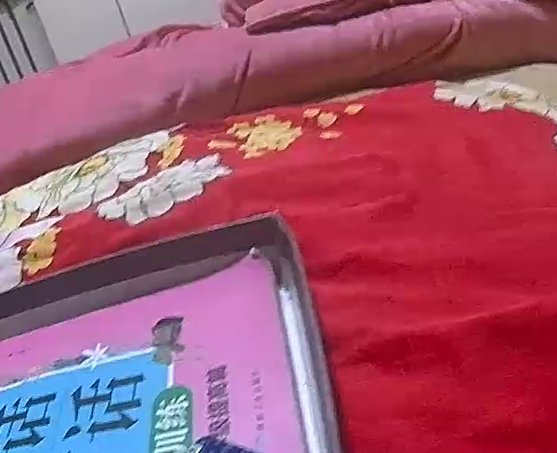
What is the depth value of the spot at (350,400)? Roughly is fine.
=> Around 0.19 m
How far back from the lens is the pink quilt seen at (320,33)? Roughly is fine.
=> Around 0.64 m
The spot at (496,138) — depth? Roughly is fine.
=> Around 0.36 m
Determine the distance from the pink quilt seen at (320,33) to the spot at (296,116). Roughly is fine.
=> Around 0.21 m
